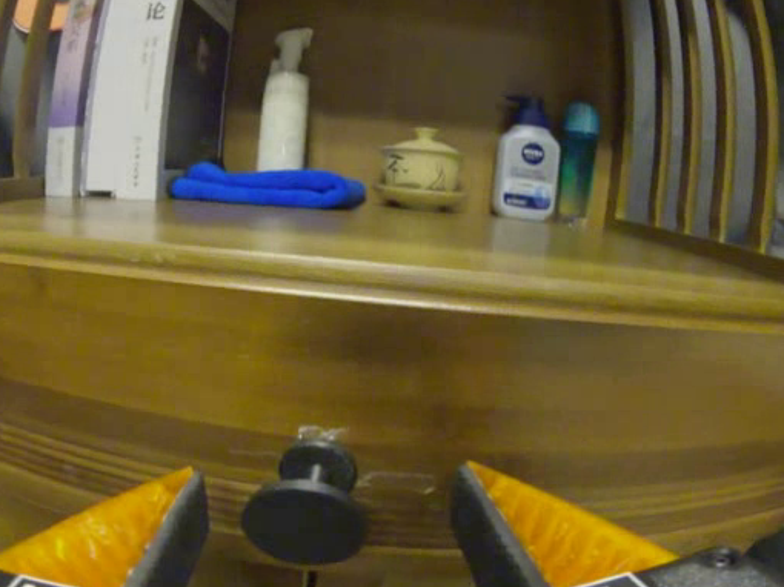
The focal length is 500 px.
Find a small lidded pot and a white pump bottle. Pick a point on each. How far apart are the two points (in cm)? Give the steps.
Small lidded pot: pixel (420, 166), depth: about 40.9 cm
White pump bottle: pixel (285, 103), depth: about 43.4 cm
Difference in the image plane: about 14.3 cm
Depth difference = 43.4 - 40.9 = 2.5 cm
Total distance = sqrt(difference in the image plane^2 + depth difference^2) = sqrt(14.3^2 + 2.5^2) = 14.5 cm
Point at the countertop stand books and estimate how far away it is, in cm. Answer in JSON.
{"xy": [146, 69], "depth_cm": 32.2}
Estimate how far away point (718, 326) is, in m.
0.15
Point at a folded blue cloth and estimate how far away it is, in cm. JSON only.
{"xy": [268, 186], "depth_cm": 35.8}
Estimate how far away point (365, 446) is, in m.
0.17
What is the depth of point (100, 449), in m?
0.18
